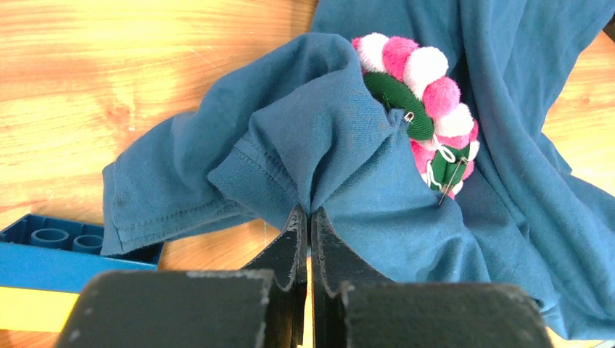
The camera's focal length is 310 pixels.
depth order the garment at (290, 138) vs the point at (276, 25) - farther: the point at (276, 25)
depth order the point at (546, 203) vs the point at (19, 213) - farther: the point at (546, 203)
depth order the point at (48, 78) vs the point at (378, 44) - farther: the point at (48, 78)
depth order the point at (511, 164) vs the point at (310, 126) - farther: the point at (511, 164)
